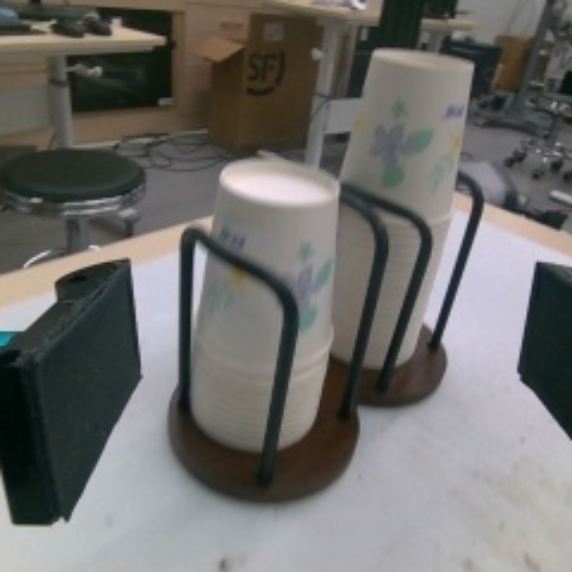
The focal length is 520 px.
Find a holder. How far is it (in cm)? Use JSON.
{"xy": [270, 475], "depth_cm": 25.2}
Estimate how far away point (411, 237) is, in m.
0.285
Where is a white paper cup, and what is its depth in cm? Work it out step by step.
Pixel: (401, 160)
Edges: (357, 117), (461, 143)
Span in the image = √((461 − 357)² + (143 − 117)²) = 107 px
Actual span ≈ 5.7 cm
Depth = focal length × actual span / span in the image = 520 × 5.7 / 107 = 27.7 cm
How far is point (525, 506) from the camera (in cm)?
27.3
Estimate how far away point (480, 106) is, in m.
4.328
